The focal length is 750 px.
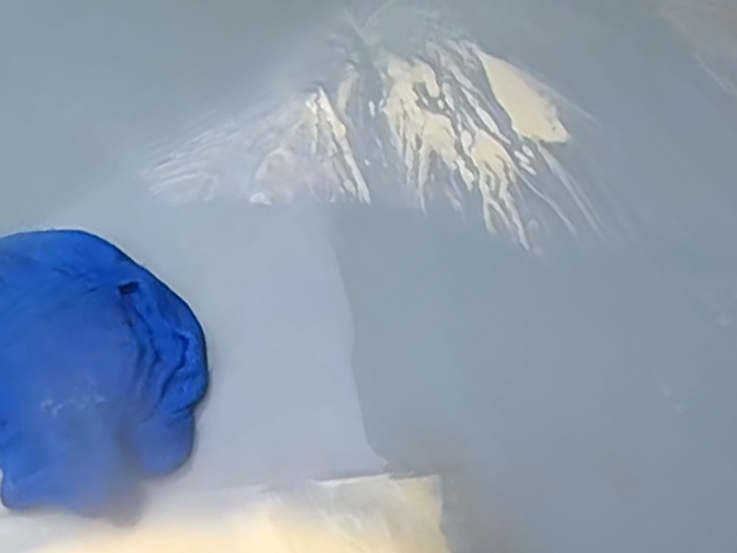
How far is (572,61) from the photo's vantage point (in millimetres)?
625

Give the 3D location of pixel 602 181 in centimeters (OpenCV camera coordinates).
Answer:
(17.1, -7.0, 55.6)

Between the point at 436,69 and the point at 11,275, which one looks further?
the point at 436,69

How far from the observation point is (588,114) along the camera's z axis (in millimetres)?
593

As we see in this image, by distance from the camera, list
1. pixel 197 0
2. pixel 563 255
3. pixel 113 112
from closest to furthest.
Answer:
pixel 563 255, pixel 113 112, pixel 197 0

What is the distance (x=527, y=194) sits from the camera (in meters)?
0.543

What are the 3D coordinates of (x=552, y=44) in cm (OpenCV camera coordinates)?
(15.3, -19.4, 63.5)

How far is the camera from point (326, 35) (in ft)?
2.041

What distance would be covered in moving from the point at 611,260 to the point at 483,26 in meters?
0.246

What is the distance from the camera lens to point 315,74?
59.6cm

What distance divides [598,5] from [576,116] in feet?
0.472

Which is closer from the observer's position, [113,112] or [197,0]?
[113,112]

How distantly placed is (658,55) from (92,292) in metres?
0.496

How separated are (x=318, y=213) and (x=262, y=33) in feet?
0.632

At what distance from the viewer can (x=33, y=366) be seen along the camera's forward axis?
40.9cm

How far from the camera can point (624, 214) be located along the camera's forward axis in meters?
0.542

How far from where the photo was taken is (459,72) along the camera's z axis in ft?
1.991

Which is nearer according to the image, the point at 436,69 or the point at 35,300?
the point at 35,300

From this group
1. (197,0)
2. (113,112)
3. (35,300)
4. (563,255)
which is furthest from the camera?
(197,0)

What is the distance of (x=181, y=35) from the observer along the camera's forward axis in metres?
0.620

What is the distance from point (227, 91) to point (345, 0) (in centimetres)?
14.2

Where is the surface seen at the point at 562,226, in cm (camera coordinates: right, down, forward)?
(13.5, -3.5, 53.0)

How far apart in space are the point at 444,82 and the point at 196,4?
8.83 inches
